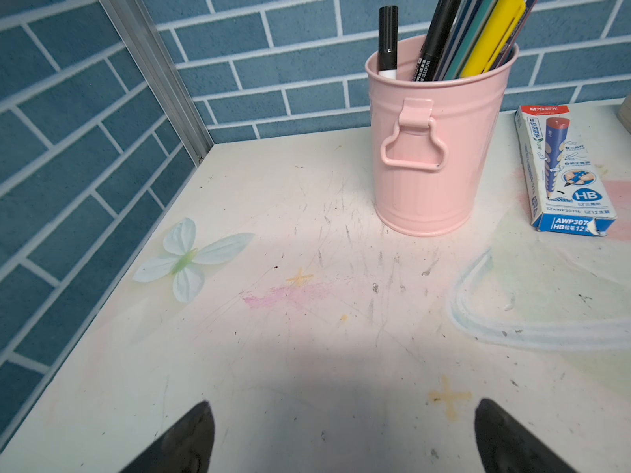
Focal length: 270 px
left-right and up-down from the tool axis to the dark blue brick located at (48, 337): 290mm to the left and 98mm down.
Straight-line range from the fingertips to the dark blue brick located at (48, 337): 335mm.
